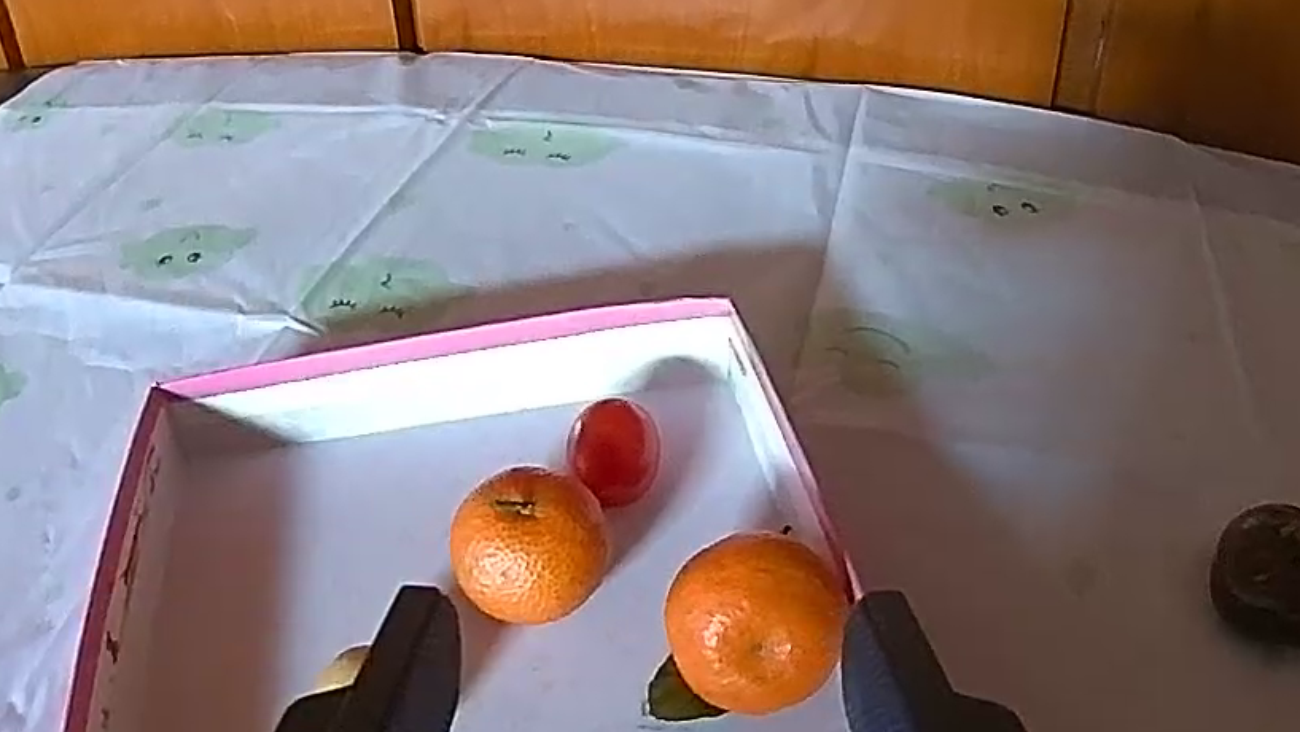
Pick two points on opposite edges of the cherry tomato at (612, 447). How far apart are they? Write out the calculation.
True size ≈ 2.8 cm
Edge pixels: (581, 416), (653, 488)
Size in pixels = sqrt((653 - 581)^2 + (488 - 416)^2) = 102 px
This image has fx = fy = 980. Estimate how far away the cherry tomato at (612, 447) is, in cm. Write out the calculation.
Depth = focal length * true size / size in pixels = 980 * 2.8 / 102 = 26.9 cm
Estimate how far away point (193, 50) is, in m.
0.595
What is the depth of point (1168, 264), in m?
0.363
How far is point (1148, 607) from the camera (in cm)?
24.0
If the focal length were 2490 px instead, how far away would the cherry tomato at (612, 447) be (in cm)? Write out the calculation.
Depth = focal length * true size / size in pixels = 2490 * 2.8 / 102 = 68.4 cm
